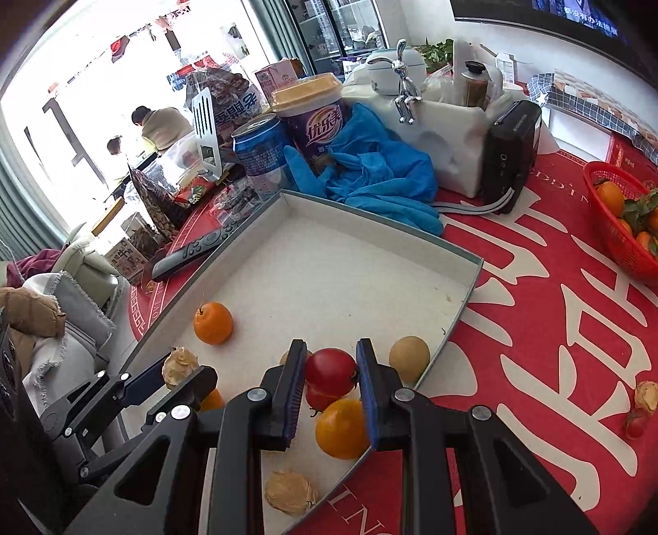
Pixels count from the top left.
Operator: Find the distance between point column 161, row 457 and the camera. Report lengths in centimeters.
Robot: 5.0 cm
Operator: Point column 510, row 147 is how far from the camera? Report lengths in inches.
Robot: 5.8 in
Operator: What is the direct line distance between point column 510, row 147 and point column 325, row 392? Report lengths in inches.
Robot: 8.7 in
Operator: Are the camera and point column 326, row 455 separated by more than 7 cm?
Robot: yes
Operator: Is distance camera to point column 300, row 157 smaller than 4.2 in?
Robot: no
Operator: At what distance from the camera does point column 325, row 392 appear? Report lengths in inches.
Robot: 4.3 in
